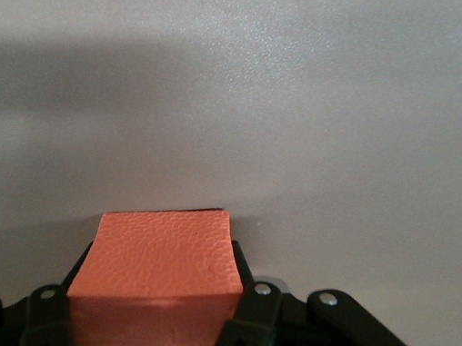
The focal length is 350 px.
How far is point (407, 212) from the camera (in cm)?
17.9
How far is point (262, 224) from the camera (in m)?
0.172
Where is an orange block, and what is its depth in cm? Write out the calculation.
Position in the image: (155, 282)
Opposite edges: (72, 281), (238, 277)
Size in the image = √((238 − 72)² + (281 − 277)²) = 166 px
Actual size ≈ 5.7 cm
Distance = focal length × actual size / size in the image = 350 × 5.7 / 166 = 12.0 cm
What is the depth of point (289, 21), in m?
0.155
